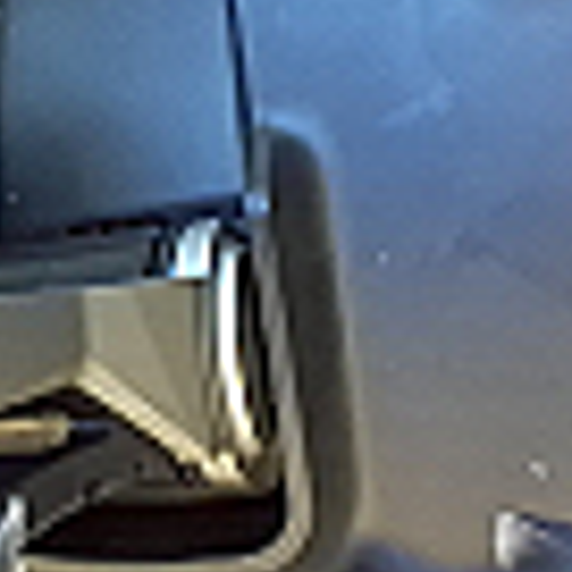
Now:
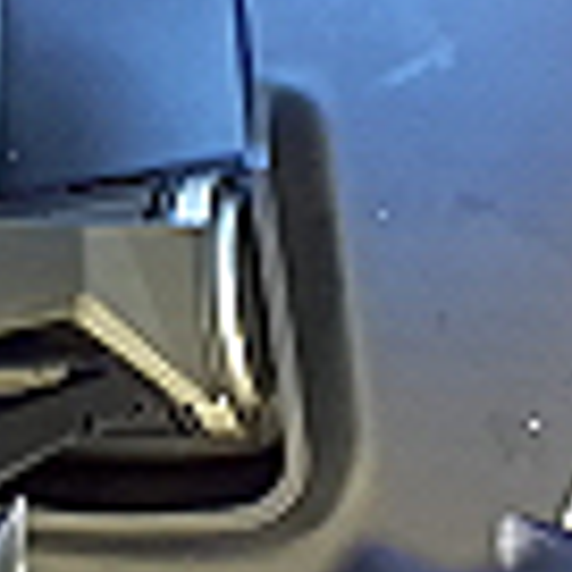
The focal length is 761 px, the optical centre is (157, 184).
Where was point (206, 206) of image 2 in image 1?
[205, 256]
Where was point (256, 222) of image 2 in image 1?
[256, 269]
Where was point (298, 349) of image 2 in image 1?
[298, 394]
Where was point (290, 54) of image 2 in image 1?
[287, 98]
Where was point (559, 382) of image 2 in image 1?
[561, 428]
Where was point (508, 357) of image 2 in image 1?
[510, 402]
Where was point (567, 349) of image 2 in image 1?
[569, 394]
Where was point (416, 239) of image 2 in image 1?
[416, 283]
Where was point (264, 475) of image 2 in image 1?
[268, 522]
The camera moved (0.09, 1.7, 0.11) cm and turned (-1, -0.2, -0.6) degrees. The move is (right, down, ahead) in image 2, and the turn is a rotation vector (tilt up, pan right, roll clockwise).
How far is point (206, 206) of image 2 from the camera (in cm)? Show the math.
In image 1: (205, 256)
Lens distortion: small
Without the rotation = (205, 256) rotated by (1, 0.2, 0.6) degrees = (207, 243)
Parallax in y = 243 - 206 = 37 px
Pixels from centre = 243 - 184 = 59 px
Depth = (focal length * move down - pixels from centre * move ahead) / parallax = (761 * 1.7 - 59 * 0.11) / 37 = (1293.7 - 6.49) / 37 = 1287.21 / 37 = 34.8 cm
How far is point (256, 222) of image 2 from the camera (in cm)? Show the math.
In image 1: (256, 269)
Lens distortion: small
Without the rotation = (256, 269) rotated by (1, 0.2, 0.6) degrees = (258, 257)
Parallax in y = 257 - 222 = 35 px
Pixels from centre = 257 - 184 = 73 px
Depth = (focal length * move down - pixels from centre * move ahead) / parallax = (761 * 1.7 - 73 * 0.11) / 35 = (1293.7 - 8.03) / 35 = 1285.67 / 35 = 36.7 cm
